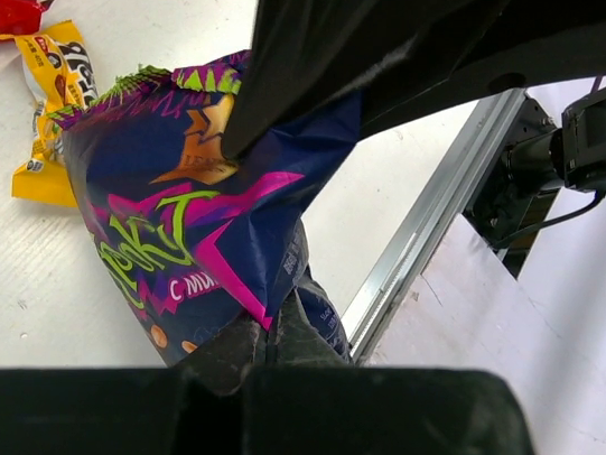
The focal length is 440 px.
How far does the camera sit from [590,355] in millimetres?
565

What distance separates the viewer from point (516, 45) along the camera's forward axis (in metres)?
0.099

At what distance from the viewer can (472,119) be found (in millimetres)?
517

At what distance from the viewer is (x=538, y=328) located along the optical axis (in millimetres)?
522

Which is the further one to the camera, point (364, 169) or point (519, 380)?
point (519, 380)

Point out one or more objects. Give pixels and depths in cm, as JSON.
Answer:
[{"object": "yellow packet", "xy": [49, 109], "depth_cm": 29.1}]

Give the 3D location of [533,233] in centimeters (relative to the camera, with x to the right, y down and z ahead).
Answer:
(28.5, 0.8, 54.6)

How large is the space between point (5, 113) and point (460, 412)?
0.352m

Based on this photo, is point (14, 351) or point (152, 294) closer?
point (152, 294)

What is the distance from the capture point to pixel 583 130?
0.420 meters

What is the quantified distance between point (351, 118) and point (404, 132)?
365 mm

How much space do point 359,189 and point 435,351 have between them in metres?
0.178

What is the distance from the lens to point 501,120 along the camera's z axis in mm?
536

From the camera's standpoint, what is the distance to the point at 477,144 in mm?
512

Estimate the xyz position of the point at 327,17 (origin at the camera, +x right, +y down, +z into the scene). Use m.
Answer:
(0.006, -0.049, 0.104)

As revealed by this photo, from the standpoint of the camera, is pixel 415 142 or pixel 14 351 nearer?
pixel 14 351

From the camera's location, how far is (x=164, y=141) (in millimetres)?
147

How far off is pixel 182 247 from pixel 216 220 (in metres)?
0.017
